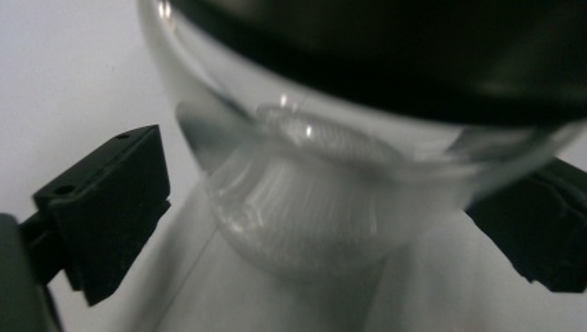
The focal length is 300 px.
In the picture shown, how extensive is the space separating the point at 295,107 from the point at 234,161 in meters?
0.042

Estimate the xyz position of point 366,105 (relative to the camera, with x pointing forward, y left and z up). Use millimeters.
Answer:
(136, -33, 27)

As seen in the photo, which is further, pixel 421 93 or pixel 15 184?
pixel 421 93

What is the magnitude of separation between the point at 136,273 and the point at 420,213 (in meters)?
0.094

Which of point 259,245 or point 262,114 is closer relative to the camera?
point 259,245

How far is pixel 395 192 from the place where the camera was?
9.7 cm

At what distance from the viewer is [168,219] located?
4.26 inches

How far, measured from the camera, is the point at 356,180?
0.099 meters

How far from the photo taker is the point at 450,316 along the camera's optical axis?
0.333 ft

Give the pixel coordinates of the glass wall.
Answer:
(326, 180)

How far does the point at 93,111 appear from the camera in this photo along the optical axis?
12.8 cm

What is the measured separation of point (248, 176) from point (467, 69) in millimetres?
145

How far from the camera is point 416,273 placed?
0.352 ft

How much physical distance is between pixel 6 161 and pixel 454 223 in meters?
0.166

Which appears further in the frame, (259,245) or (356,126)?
(356,126)

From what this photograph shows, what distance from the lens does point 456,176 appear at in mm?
108

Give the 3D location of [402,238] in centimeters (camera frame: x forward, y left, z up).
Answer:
(9.2, -3.3, -2.2)

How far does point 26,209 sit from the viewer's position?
0.105 m
